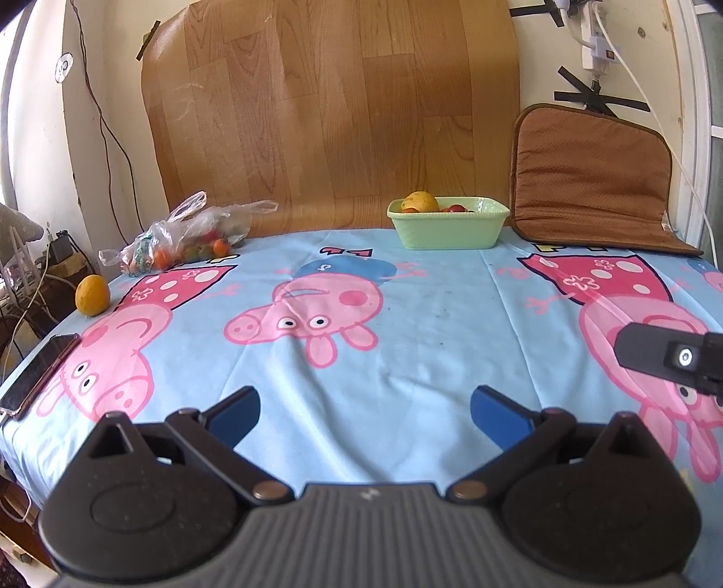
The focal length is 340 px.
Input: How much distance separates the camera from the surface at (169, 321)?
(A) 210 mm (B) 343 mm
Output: (B)
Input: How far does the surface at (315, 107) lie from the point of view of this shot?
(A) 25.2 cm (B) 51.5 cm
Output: (B)
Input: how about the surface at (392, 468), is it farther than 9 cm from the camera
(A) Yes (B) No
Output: (A)
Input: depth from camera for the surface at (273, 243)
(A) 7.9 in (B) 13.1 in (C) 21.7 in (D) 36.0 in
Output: (C)
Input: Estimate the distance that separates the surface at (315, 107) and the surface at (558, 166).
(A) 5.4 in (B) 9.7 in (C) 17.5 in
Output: (C)
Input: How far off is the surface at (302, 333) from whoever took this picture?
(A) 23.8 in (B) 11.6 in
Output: (B)
